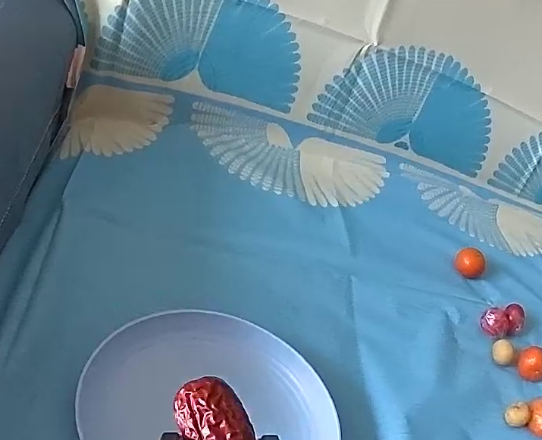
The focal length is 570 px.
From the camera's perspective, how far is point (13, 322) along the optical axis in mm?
403

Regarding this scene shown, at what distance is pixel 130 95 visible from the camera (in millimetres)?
698

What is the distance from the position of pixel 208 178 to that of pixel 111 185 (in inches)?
4.58

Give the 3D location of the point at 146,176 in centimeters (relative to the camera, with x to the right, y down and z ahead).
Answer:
(-13.8, -5.0, 62.4)

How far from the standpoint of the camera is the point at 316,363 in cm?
49.0

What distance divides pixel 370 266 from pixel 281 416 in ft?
0.80

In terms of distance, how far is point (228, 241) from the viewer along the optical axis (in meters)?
0.58

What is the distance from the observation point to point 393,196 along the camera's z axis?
0.74 m

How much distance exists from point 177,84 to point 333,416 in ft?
1.54

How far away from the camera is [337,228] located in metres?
0.65

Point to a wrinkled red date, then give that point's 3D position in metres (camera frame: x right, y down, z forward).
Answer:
(214,429), at (-0.015, 0.054, 0.139)

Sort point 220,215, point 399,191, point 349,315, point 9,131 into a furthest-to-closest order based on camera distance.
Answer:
point 399,191, point 220,215, point 349,315, point 9,131

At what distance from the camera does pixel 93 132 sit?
2.181 feet

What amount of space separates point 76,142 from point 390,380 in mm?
440

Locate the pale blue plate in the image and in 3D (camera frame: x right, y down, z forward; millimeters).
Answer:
(126, 382), at (-107, 119, 398)

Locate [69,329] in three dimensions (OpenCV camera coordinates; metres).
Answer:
(-0.159, 0.084, 0.421)

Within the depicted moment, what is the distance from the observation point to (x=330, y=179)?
720mm

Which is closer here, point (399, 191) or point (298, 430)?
point (298, 430)

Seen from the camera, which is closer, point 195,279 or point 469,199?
point 195,279
